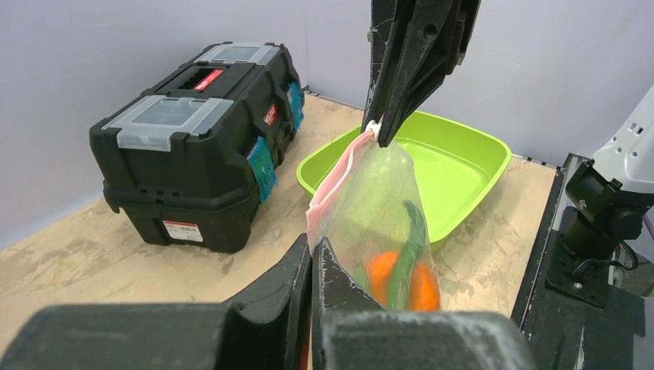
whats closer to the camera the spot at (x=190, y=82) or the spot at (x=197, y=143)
The spot at (x=197, y=143).
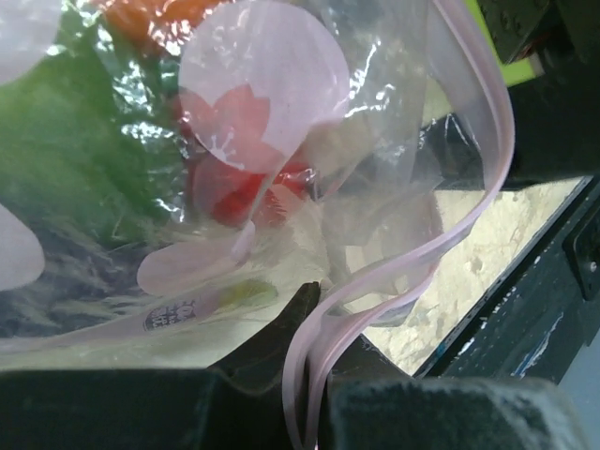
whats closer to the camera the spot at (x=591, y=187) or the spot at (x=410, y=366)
The spot at (x=410, y=366).
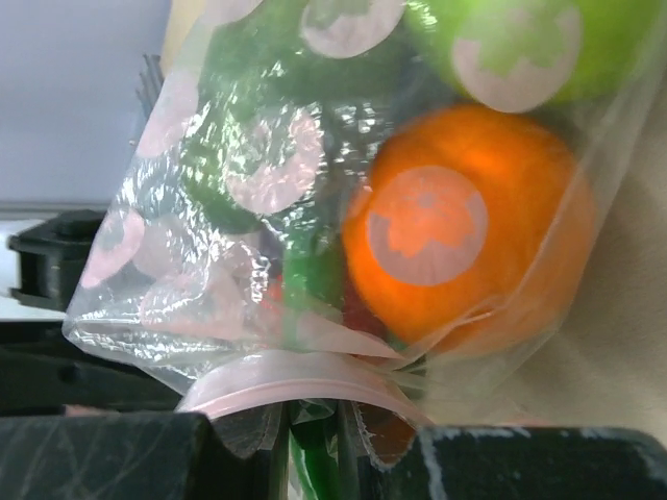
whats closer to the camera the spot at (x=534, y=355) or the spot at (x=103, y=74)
The spot at (x=534, y=355).
